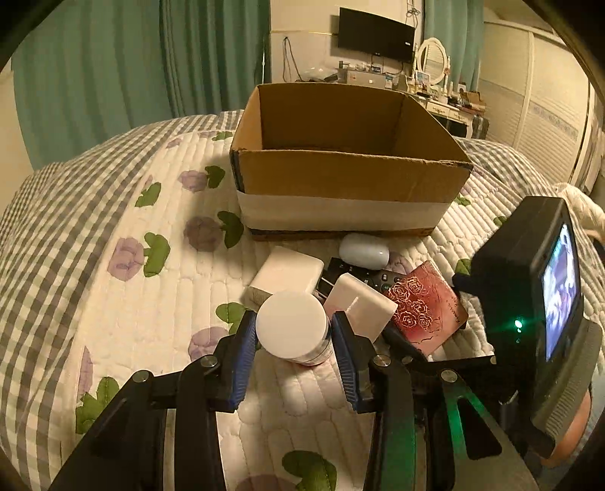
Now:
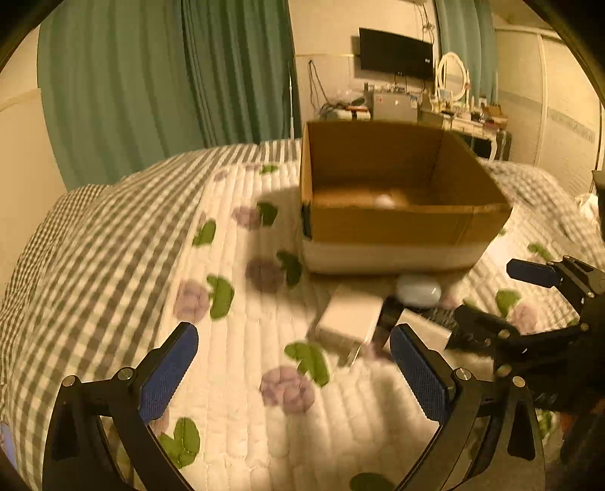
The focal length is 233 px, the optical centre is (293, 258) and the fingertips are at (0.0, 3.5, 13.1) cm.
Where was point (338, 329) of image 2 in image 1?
[273, 288]
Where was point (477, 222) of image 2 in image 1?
[430, 177]
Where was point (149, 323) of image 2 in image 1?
[87, 283]
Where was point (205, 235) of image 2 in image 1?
[148, 197]
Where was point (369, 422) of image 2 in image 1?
[304, 394]
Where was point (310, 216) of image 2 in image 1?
[239, 162]
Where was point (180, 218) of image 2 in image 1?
[129, 183]
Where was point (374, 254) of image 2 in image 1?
[315, 208]
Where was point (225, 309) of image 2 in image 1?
[159, 267]
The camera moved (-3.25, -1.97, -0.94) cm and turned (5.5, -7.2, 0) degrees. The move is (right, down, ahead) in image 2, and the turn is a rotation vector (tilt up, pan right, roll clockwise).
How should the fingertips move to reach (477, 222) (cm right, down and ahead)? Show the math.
In image 1: (430, 177)
Lens distortion: too large to triangulate
Depth ~ 16.3 cm
Right of the camera ~ 16.9 cm
Down from the camera ~ -3.3 cm
From the fingertips = (right, down, depth) - fingertips = (16.9, -3.3, 16.3) - (0.0, 3.5, 13.1) = (16.9, -6.8, 3.2) cm
Between the fingers? no
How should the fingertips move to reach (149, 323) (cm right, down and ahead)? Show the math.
In image 1: (87, 283)
Lens distortion: too large to triangulate
Depth ~ 16.7 cm
Right of the camera ~ -12.4 cm
Down from the camera ~ 5.6 cm
From the fingertips = (right, down, depth) - fingertips = (-12.4, 5.6, 16.7) - (0.0, 3.5, 13.1) = (-12.4, 2.1, 3.6) cm
Between the fingers? no
